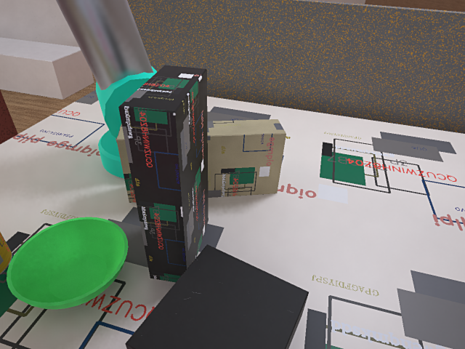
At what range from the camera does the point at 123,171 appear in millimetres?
362

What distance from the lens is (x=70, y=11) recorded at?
31.9 cm

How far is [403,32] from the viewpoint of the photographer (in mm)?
539

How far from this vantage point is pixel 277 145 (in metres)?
0.371

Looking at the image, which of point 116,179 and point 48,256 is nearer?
point 48,256

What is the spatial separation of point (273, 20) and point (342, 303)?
1.630 feet

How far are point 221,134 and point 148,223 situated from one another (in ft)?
0.455

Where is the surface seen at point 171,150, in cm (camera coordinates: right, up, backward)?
(-4.1, 1.6, -21.3)

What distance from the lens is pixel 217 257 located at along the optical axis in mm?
281

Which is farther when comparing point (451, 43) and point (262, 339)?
point (451, 43)

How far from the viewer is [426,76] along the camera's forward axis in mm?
567

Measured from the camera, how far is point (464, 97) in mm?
569

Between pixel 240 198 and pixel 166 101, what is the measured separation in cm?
21.8

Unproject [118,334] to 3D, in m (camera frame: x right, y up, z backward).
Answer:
(-0.094, -0.131, -0.260)

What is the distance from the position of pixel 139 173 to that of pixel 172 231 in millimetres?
59

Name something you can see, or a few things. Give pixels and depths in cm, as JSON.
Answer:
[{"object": "bowl", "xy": [67, 263], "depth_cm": 31.0}]

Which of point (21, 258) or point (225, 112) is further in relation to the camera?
point (225, 112)

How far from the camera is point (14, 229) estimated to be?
1.143 ft
